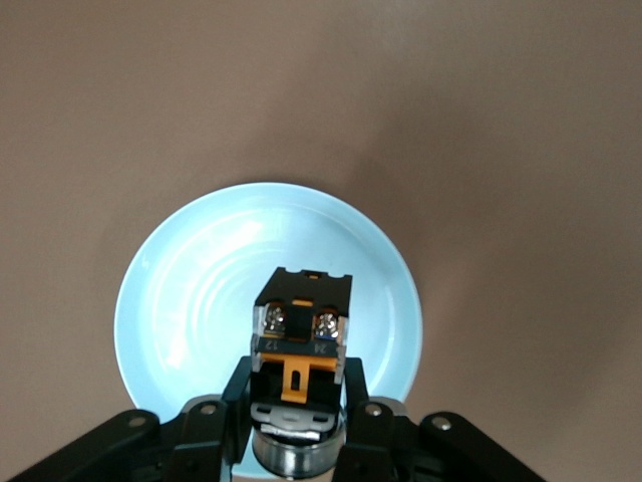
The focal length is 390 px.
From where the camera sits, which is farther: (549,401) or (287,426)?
(549,401)

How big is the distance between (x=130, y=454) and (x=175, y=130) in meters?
0.189

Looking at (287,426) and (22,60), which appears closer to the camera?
(287,426)

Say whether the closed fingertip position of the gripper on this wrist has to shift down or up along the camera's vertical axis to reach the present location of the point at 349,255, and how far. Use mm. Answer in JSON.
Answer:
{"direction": "up", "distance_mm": 56}

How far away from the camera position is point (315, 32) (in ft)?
0.770

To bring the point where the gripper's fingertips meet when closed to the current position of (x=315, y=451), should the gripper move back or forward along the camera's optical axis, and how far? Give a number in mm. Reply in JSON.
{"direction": "back", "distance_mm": 36}

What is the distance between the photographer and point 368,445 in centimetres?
9.4

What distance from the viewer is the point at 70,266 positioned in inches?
9.57

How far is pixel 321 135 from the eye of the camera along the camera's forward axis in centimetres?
24.2

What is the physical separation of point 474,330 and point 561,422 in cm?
9.6

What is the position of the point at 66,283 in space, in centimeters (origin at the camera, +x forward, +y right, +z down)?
(24.4, -16.3, 2.4)

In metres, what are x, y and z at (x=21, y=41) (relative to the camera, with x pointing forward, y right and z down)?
(0.226, -0.177, -0.119)

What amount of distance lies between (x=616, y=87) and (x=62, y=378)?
40.5 centimetres

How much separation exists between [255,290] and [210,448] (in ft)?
0.509

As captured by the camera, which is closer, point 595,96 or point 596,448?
point 595,96

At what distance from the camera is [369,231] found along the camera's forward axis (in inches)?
9.26

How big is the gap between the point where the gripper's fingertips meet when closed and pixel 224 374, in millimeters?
104

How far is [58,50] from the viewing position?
228mm

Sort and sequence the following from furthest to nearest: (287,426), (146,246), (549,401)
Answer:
(549,401) > (146,246) > (287,426)

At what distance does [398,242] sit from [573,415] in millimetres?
179

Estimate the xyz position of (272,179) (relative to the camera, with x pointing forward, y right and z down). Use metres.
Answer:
(0.244, -0.032, -0.041)

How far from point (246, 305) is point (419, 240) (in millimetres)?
119

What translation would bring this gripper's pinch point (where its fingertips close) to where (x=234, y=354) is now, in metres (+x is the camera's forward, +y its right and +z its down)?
(0.085, -0.047, 0.008)

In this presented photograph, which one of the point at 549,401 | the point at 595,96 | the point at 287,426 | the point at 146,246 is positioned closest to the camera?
the point at 287,426

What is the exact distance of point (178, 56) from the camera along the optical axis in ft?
0.761

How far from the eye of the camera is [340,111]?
0.791 ft

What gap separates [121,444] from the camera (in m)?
0.099
